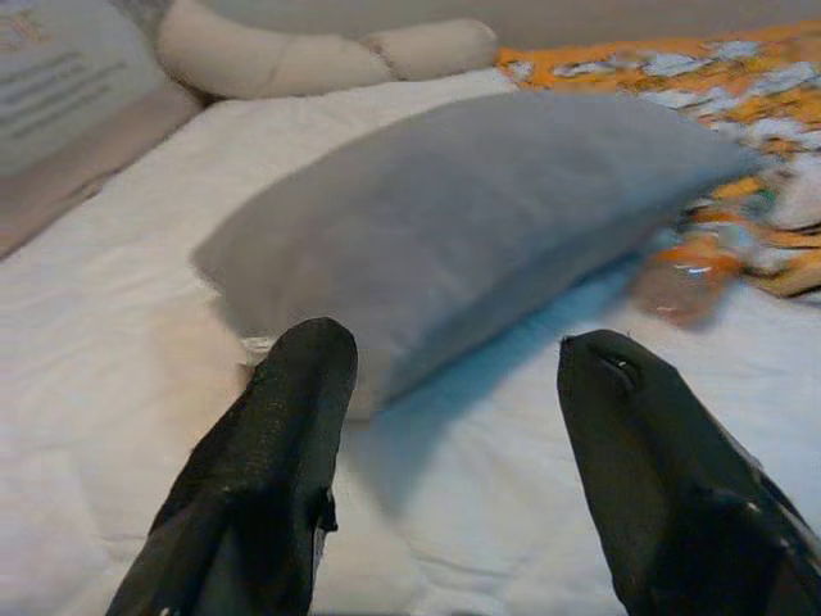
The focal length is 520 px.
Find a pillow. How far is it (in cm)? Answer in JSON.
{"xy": [475, 207], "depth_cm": 32.2}
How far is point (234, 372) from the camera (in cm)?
40.8
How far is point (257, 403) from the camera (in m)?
0.071
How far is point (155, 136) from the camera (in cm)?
95.0
